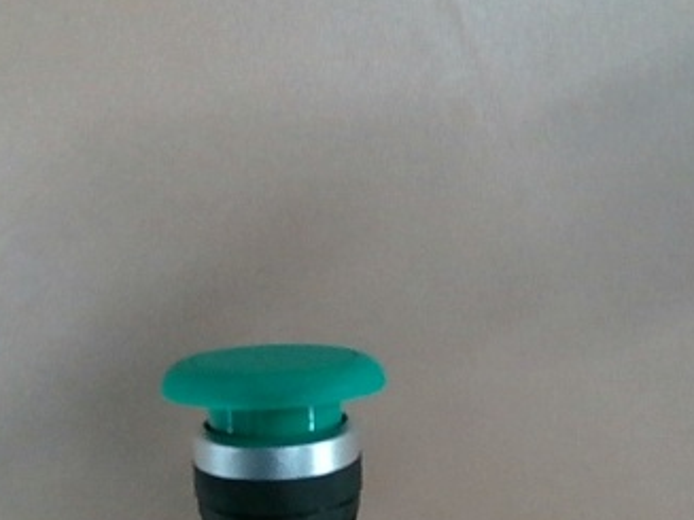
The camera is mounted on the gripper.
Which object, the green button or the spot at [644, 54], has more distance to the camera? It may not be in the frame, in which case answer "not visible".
the spot at [644, 54]
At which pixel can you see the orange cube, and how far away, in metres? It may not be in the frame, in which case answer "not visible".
not visible
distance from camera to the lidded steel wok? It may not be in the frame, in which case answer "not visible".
not visible
